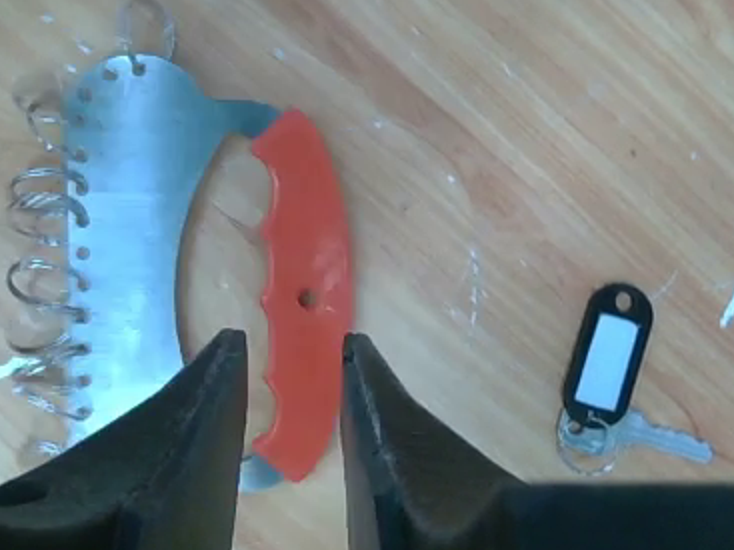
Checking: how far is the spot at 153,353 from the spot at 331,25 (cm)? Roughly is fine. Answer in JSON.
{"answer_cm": 12}
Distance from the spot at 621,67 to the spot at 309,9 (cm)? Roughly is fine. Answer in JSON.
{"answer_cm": 11}
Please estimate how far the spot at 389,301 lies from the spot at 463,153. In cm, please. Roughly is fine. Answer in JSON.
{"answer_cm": 5}
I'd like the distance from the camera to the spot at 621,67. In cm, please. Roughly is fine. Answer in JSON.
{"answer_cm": 26}
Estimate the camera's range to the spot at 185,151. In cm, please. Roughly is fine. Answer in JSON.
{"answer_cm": 25}
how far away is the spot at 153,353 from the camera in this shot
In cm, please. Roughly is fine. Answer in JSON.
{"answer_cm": 25}
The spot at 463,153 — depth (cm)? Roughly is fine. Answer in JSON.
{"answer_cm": 26}
